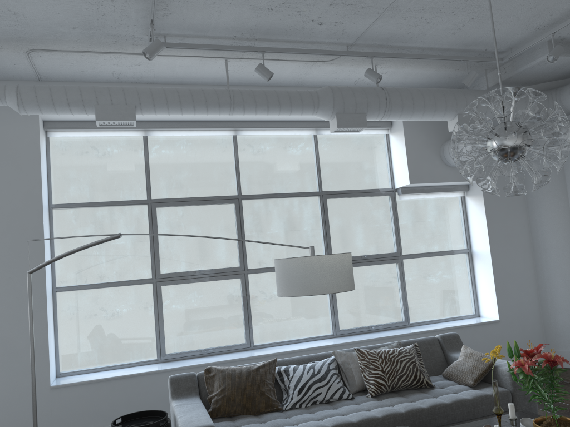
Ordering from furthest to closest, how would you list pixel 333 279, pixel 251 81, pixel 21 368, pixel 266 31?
pixel 251 81 > pixel 21 368 > pixel 266 31 > pixel 333 279

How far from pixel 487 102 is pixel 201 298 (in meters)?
18.0

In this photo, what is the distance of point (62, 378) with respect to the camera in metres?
4.38

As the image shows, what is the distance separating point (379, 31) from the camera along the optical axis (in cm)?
398

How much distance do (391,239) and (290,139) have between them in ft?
24.5

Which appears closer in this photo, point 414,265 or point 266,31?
point 266,31

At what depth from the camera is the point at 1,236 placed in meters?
4.14

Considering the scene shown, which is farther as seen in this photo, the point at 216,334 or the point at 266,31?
the point at 216,334

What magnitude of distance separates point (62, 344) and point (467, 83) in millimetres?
14965

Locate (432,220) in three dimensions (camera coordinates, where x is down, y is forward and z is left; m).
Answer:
(0.38, 26.70, -7.99)

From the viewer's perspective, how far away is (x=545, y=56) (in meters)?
4.51

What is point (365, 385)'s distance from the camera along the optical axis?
3.68m

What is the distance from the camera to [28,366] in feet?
13.4

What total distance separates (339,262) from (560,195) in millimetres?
4160

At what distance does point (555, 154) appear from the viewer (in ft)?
7.47

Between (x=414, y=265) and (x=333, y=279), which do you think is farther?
(x=414, y=265)

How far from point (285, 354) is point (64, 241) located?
1320 cm

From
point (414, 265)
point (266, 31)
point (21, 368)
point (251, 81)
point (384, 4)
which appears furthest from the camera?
point (414, 265)

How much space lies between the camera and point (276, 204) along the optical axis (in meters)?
22.9

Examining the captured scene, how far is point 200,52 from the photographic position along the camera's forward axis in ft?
13.4

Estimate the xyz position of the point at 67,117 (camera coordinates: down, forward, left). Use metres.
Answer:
(-0.88, 4.51, 1.99)

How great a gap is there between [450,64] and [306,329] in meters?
19.2

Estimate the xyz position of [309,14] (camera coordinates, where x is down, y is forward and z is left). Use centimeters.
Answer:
(-146, 361, -18)
